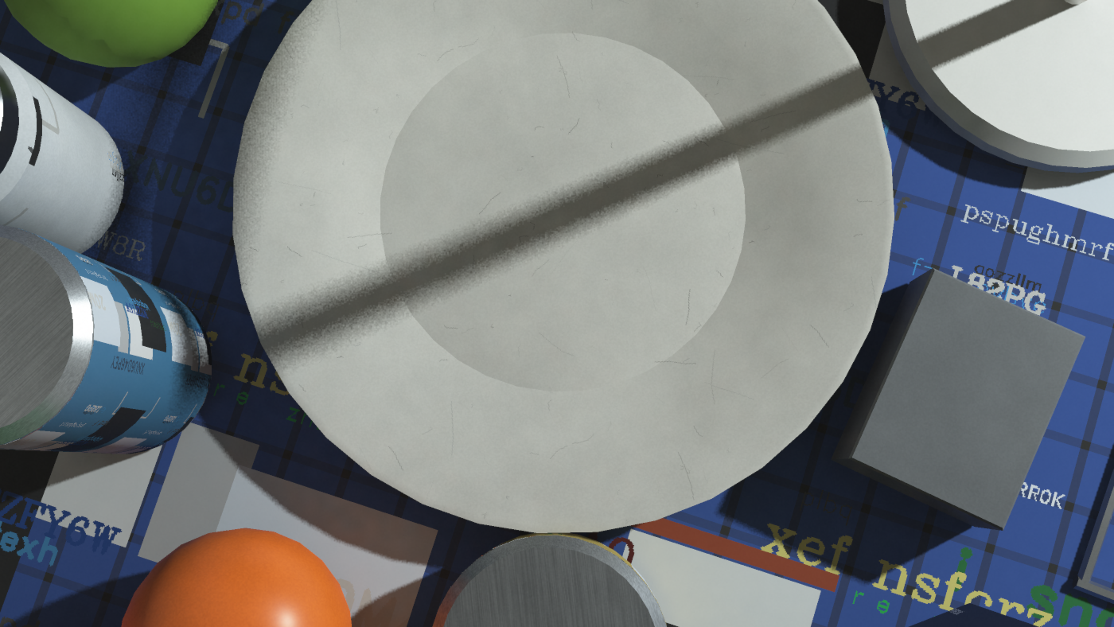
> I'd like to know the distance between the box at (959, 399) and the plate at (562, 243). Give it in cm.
approximately 15.6 cm
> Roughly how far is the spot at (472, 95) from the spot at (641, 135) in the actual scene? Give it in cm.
approximately 6.9 cm
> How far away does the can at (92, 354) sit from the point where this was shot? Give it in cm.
approximately 36.0 cm
